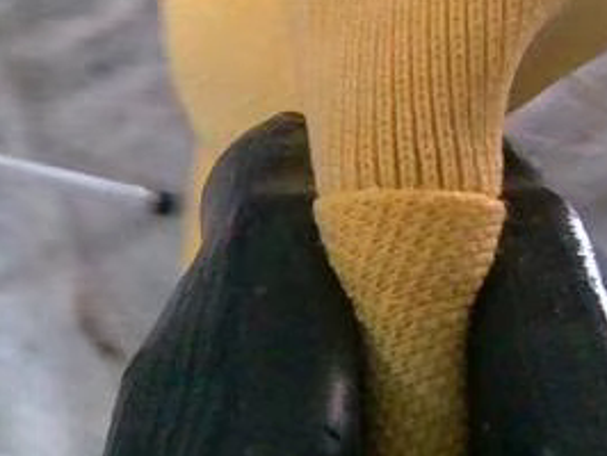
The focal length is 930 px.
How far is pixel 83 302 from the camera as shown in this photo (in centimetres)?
91.3

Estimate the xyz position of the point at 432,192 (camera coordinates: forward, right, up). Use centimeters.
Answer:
(6.5, 0.9, 0.3)

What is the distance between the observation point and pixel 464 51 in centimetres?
6.8

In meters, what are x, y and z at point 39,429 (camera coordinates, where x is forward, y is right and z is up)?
(0.847, -0.233, -0.175)

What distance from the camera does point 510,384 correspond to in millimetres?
60

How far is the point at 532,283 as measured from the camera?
6.4cm

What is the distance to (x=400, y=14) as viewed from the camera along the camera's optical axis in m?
0.069

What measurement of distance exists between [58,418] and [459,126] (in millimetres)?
838

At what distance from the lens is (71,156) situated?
101.3 cm

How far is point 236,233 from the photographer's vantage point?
0.216ft

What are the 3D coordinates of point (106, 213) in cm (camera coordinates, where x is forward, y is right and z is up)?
(97.1, -20.5, 1.7)

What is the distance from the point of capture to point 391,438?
0.208 ft

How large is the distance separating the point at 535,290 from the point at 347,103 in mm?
19

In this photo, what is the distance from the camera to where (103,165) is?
3.300 ft

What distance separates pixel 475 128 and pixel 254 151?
18 millimetres
